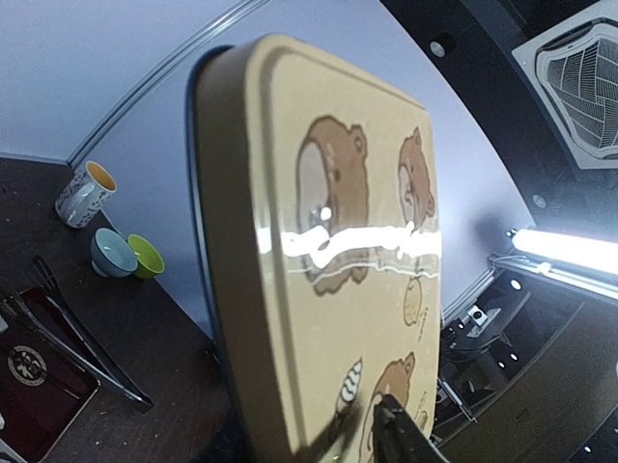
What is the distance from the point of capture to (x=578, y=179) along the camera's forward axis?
2035 millimetres

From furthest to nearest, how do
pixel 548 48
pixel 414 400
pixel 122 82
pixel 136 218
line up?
pixel 548 48
pixel 136 218
pixel 122 82
pixel 414 400

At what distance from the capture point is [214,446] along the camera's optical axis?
0.062 meters

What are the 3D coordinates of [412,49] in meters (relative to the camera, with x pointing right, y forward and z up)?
(0.267, 0.776, 0.539)

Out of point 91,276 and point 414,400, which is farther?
point 91,276

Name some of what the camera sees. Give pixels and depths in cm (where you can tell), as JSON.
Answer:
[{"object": "green bowl", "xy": [147, 257]}, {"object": "blue bowl", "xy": [113, 253], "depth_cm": 55.2}]

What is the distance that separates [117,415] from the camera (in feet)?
1.134

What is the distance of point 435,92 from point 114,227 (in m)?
0.950

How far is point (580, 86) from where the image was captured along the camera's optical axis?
3.969 feet

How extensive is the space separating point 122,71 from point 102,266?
1.517 ft

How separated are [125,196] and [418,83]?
84.8cm

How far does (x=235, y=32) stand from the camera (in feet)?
2.404

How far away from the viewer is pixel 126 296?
1.867 feet

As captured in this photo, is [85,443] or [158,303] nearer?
[85,443]

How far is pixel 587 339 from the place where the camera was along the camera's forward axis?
2.357m

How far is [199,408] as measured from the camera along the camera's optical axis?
0.515 metres

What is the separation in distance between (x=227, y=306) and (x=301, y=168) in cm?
2.9

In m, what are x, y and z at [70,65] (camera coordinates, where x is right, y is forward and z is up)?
(-0.482, 0.443, 0.346)
